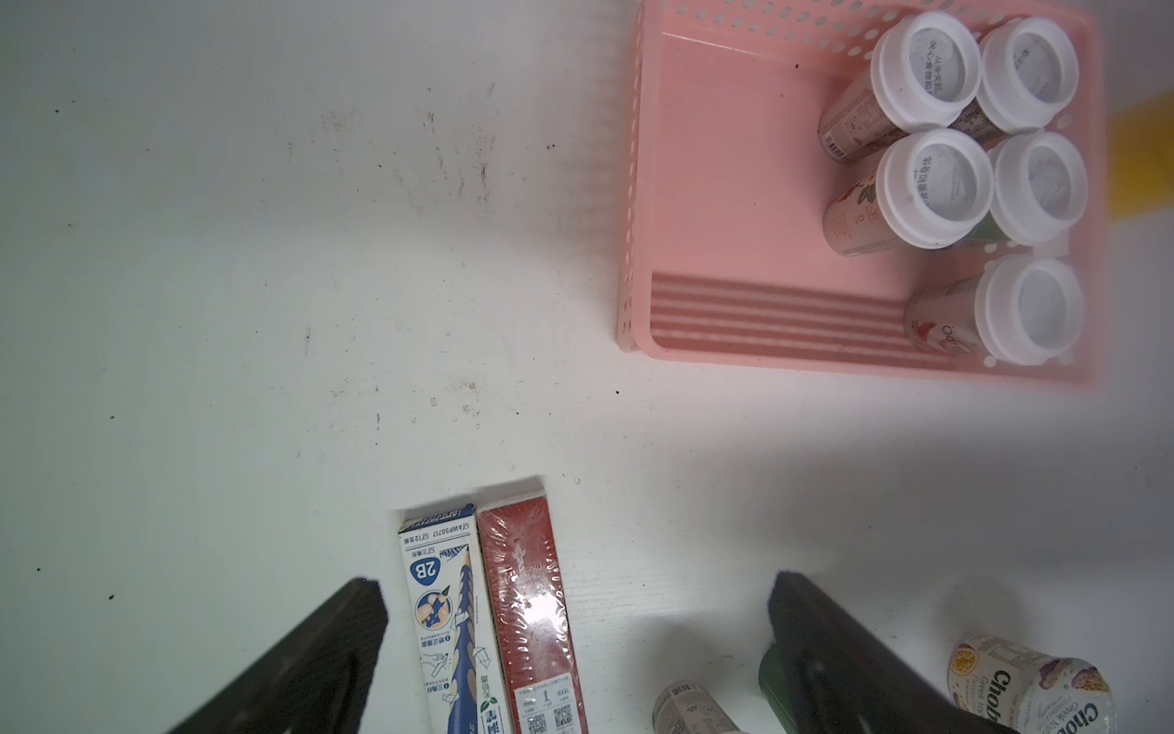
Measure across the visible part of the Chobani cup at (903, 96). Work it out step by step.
Real span: about 5.9 cm
Edge pixels: (869, 67), (938, 126)
Span in the image = sqrt((938 - 869)^2 + (126 - 67)^2) = 91 px
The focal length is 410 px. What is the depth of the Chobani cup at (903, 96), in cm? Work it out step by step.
Depth = focal length * real span / span in the image = 410 * 5.9 / 91 = 26.6 cm
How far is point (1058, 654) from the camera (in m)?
0.366
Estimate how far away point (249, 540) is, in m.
0.258
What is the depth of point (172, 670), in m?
0.248
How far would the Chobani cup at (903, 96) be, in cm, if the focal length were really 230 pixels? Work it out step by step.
Depth = focal length * real span / span in the image = 230 * 5.9 / 91 = 14.9 cm
